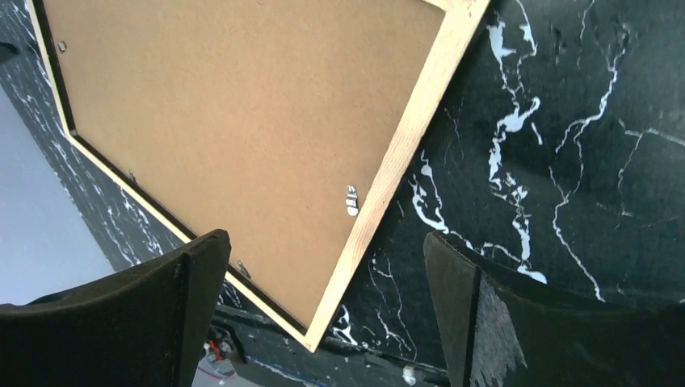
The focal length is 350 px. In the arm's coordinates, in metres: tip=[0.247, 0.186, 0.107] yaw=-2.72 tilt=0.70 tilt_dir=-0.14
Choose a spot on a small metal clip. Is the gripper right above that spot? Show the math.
Small metal clip: pixel (353, 205)
Going straight down, the gripper lands at: (403, 174)
Offset right in the image ≈ -0.039 m
Offset up in the image ≈ -0.037 m
Image right, in the arm's axes = (cos(yaw), sin(yaw)) = (cos(-2.72), sin(-2.72)) = (-0.912, -0.409)
Image up, in the arm's axes = (-sin(yaw), cos(yaw)) = (0.409, -0.912)
Move = offset right × image right + offset up × image up = -0.039 × (-0.912, -0.409) + (-0.037) × (0.409, -0.912) = (0.020, 0.050) m
Goal = tip + move = (0.247, 0.186) + (0.020, 0.050) = (0.267, 0.236) m
Distance to move = √(0.020² + 0.050²) = 0.054 m
Lined up (within 0.02 m)? 0.054 ≥ 0.02, so no
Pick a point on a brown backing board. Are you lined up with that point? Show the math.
Brown backing board: pixel (253, 100)
Going straight down, the gripper lands at: (403, 174)
Offset right in the image ≈ -0.127 m
Offset up in the image ≈ 0.024 m
Image right, in the arm's axes = (cos(yaw), sin(yaw)) = (cos(-2.72), sin(-2.72)) = (-0.912, -0.409)
Image up, in the arm's axes = (-sin(yaw), cos(yaw)) = (0.409, -0.912)
Move = offset right × image right + offset up × image up = -0.127 × (-0.912, -0.409) + 0.024 × (0.409, -0.912) = (0.126, 0.030) m
Goal = tip + move = (0.247, 0.186) + (0.126, 0.030) = (0.373, 0.216) m
Distance to move = √(0.126² + 0.030²) = 0.130 m
Lined up (within 0.02 m)? 0.130 ≥ 0.02, so no
